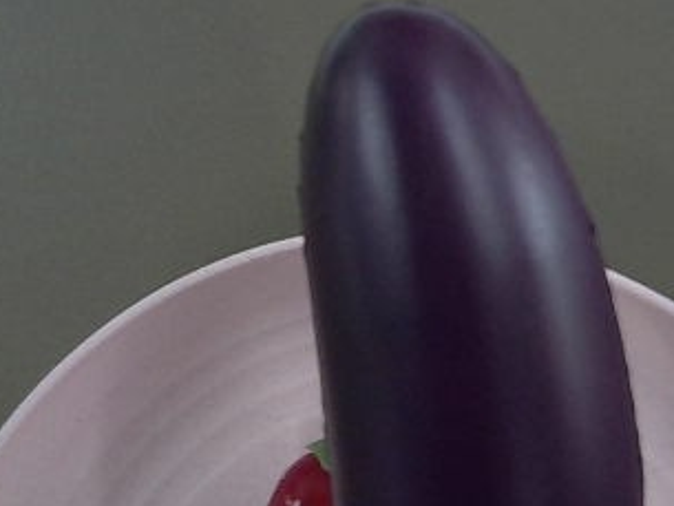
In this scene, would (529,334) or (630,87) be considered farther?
(630,87)

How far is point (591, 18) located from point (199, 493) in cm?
14.2

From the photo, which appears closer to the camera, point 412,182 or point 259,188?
point 412,182

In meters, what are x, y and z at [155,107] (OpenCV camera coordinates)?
(-0.045, -0.037, 0.259)

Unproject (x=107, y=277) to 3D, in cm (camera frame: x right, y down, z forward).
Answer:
(-5.6, 0.6, 25.6)

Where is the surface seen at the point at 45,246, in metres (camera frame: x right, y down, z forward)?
(-0.072, -0.002, 0.260)

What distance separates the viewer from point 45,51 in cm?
26.6

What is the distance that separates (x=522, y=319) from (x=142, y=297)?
0.494ft

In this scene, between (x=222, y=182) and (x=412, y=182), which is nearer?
(x=412, y=182)

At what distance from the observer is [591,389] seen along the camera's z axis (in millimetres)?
123

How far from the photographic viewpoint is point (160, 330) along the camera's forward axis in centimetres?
21.9

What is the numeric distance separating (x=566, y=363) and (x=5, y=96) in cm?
19.1

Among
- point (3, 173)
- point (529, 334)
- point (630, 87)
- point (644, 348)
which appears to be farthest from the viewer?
point (3, 173)

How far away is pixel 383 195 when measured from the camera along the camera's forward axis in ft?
0.405

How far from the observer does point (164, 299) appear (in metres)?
0.216

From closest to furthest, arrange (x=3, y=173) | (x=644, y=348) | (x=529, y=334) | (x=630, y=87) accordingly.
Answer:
1. (x=529, y=334)
2. (x=644, y=348)
3. (x=630, y=87)
4. (x=3, y=173)

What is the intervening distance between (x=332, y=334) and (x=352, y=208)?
0.60 inches

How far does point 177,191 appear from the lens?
0.836ft

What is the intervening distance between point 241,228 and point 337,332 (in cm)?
13.0

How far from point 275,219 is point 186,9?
0.059 meters

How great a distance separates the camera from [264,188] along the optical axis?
25.1cm

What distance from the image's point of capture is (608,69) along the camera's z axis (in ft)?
0.775

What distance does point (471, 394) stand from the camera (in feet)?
0.384
